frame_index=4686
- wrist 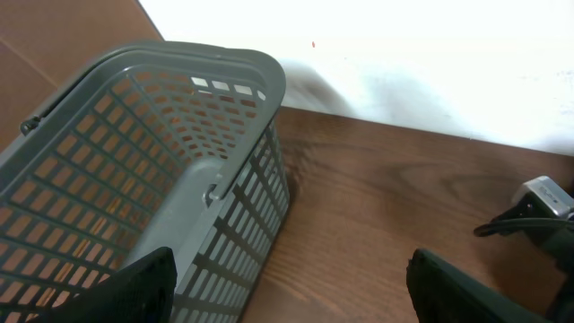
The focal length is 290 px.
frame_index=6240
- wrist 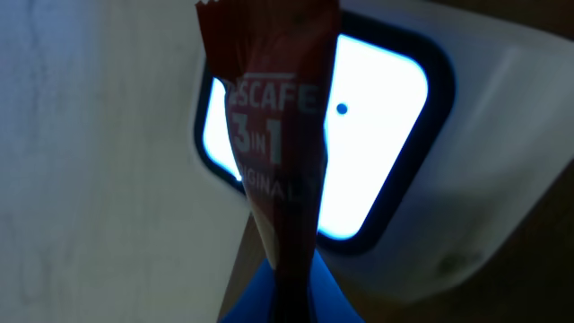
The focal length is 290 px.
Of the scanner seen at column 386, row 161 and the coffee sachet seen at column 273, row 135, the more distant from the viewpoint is the scanner.
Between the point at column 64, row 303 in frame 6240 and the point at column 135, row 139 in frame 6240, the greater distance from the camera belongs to the point at column 64, row 303 in frame 6240.
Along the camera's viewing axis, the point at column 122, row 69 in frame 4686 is 39.5 centimeters out.
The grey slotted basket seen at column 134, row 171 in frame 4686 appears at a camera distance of 46.8 centimeters.
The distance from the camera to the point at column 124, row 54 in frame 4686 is 38.2 centimeters.
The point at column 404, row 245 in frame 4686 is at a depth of 44.7 centimeters.
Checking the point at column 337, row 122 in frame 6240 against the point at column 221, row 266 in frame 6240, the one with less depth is the point at column 337, row 122 in frame 6240.
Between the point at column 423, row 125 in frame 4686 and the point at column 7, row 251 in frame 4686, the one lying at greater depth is the point at column 423, row 125 in frame 4686.
